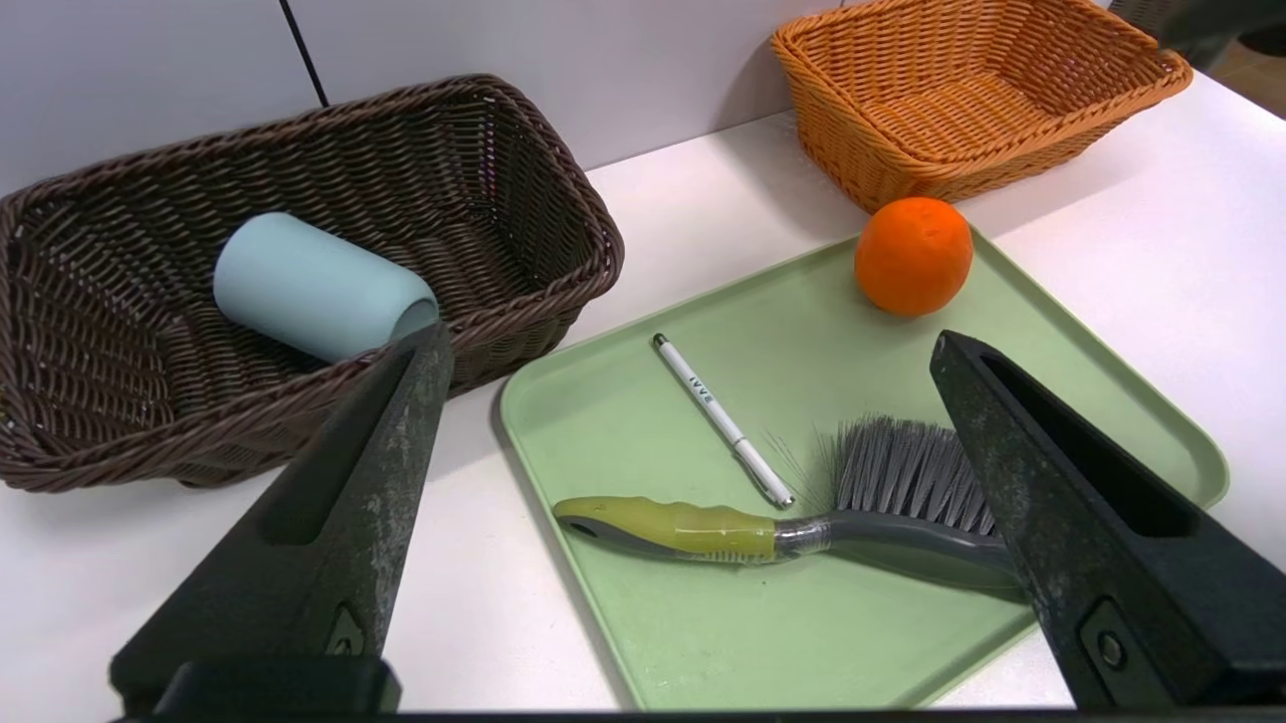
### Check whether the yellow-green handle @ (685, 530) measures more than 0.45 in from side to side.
yes

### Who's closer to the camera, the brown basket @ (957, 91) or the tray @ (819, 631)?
The tray is nearer.

